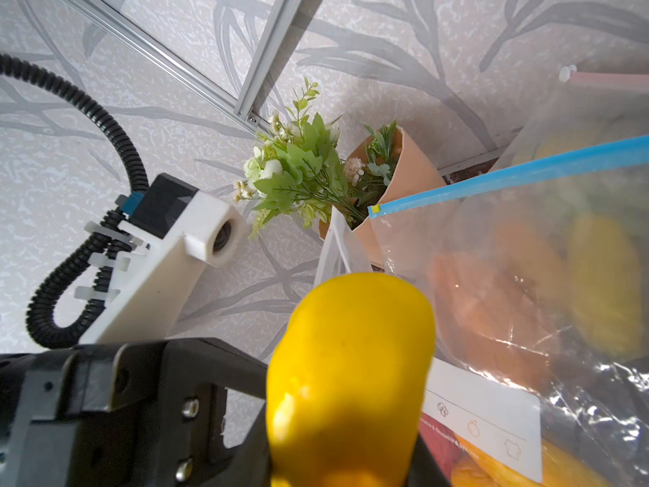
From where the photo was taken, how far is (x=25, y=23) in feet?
1.709

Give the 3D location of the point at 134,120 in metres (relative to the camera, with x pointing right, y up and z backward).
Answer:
(-0.402, 0.244, -0.592)

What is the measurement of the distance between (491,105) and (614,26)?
144mm

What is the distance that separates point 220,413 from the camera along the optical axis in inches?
5.29

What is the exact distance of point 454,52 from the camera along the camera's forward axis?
37.8 centimetres

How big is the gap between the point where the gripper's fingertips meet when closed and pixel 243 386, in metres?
0.050

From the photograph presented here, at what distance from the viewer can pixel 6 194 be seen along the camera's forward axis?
50.3 centimetres

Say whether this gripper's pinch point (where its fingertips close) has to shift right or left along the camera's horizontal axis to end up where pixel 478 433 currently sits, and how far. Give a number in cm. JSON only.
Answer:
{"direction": "right", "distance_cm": 11.2}

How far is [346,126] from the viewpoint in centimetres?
58.9

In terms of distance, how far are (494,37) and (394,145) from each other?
0.168 meters

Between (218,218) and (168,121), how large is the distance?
0.611 meters

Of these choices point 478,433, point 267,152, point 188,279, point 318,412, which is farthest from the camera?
point 267,152

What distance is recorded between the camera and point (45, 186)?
52.6cm

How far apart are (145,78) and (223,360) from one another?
0.699m

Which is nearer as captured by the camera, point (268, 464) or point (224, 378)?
point (268, 464)

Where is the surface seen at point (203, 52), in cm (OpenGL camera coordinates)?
(-24.6, 36.3, -56.5)

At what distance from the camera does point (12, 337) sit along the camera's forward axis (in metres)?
0.499

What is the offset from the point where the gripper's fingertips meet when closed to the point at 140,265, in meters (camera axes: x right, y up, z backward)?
(-0.090, 0.042, -0.037)

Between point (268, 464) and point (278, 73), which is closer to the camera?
point (268, 464)

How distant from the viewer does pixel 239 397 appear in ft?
2.152

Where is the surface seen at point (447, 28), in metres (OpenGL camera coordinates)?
(0.162, 0.263, -0.356)

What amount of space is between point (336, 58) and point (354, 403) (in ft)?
1.678

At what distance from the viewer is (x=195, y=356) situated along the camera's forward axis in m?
0.120

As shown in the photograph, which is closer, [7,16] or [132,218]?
[132,218]

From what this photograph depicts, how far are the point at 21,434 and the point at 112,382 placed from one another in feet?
0.086

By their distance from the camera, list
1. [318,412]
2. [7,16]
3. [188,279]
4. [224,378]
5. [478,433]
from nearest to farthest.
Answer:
[318,412] → [224,378] → [188,279] → [478,433] → [7,16]

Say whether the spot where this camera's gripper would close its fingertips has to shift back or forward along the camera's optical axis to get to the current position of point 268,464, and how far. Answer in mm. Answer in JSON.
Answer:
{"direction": "back", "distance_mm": 28}
